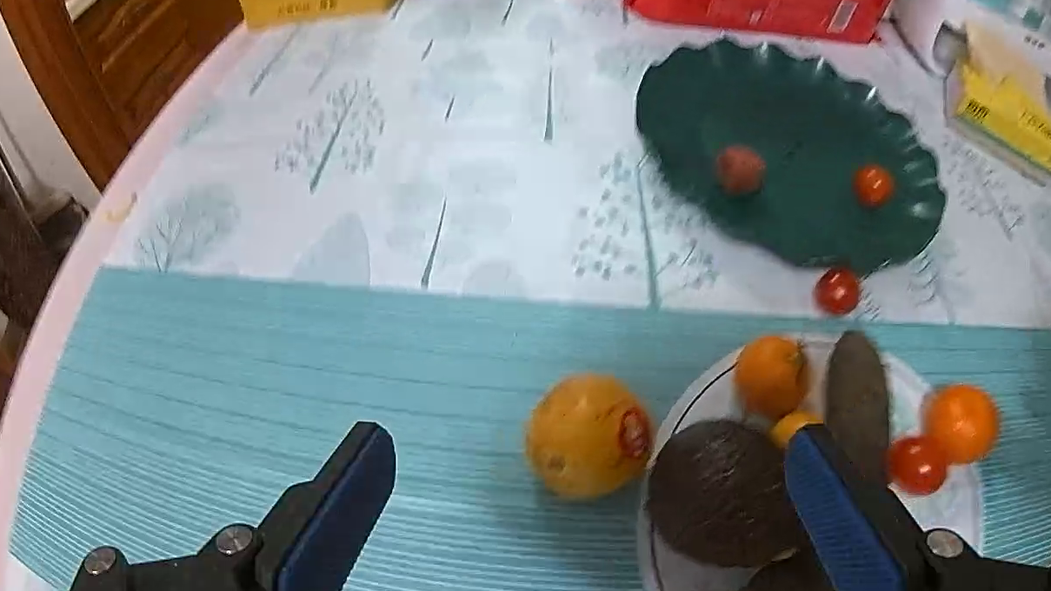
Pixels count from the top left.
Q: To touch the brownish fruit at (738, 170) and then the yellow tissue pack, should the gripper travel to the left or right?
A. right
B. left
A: A.
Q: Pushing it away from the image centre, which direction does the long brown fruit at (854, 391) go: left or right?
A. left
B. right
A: B.
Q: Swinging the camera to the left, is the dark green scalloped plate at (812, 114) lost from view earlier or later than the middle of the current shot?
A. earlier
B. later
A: A.
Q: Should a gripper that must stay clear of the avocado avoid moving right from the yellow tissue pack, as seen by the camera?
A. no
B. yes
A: A.
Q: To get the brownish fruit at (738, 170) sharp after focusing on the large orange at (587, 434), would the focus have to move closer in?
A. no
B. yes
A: A.
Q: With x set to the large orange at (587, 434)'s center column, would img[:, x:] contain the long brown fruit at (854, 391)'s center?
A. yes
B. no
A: A.
